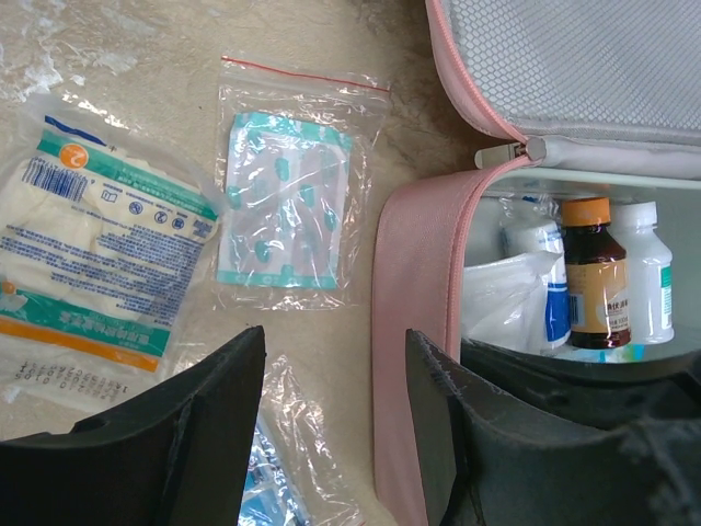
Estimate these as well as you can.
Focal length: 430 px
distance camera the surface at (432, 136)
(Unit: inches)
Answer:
10.5 in
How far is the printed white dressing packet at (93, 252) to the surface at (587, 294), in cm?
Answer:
28.3 cm
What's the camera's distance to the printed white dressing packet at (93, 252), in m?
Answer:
0.189 m
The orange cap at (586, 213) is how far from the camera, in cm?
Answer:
27.7 cm
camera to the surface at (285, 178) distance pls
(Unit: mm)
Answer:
225 mm
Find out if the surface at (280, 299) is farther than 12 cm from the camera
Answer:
Yes
